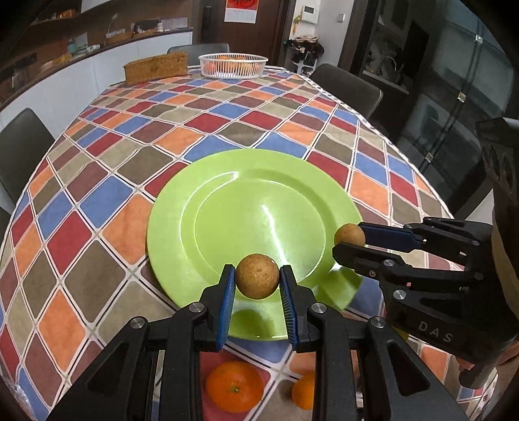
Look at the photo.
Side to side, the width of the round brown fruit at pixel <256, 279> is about 24 millimetres.
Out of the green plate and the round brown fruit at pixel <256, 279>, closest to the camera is the round brown fruit.
